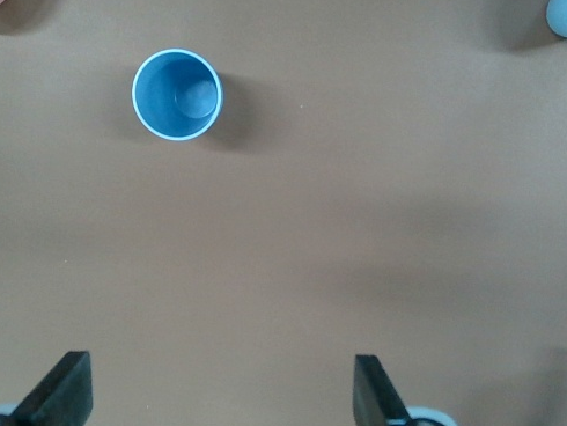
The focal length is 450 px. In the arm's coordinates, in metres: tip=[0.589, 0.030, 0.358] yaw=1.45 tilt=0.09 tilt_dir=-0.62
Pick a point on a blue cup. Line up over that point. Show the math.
Blue cup: pixel (177, 89)
Spot straight below the gripper: (256, 193)
Offset right in the picture ≈ -0.085 m
Offset up in the picture ≈ 0.118 m
Picture right, in the arm's axes = (cos(yaw), sin(yaw)) = (cos(1.45), sin(1.45)) = (0.121, 0.993)
Picture up, in the arm's axes = (-sin(yaw), cos(yaw)) = (-0.993, 0.121)
Move = offset right × picture right + offset up × picture up = -0.085 × (0.121, 0.993) + 0.118 × (-0.993, 0.121) = (-0.127, -0.070) m
Target = tip + move = (0.589, 0.030) + (-0.127, -0.070) = (0.462, -0.040) m
Distance to move = √((-0.127)² + (-0.070)²) = 0.145 m
Lined up before moving (within 0.02 m)? 0.145 ≥ 0.02, so no
